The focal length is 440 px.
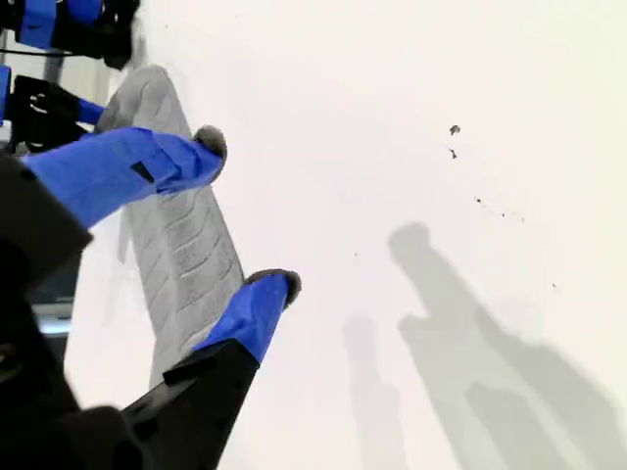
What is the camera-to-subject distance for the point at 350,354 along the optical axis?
173mm

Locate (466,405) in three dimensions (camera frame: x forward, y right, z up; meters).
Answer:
(0.129, 0.044, -0.050)

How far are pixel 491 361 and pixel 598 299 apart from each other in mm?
33

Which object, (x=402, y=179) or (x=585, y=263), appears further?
(x=402, y=179)

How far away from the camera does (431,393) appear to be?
14.0 cm

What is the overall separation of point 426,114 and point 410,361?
8.3cm

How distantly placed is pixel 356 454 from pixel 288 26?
0.200 meters

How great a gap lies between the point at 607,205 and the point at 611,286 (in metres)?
0.019

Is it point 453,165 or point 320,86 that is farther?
point 320,86

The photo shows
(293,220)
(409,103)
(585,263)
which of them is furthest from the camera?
(293,220)

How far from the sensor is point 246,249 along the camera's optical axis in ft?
0.834

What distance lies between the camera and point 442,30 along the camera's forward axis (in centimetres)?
14.6

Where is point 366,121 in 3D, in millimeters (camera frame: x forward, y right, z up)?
(174, 20, 44)

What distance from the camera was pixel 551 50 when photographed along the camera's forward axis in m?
0.117

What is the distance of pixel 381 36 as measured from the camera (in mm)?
169

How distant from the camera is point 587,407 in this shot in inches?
4.10

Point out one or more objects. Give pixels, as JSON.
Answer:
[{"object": "towel", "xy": [186, 244]}]

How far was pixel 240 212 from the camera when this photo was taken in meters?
0.262
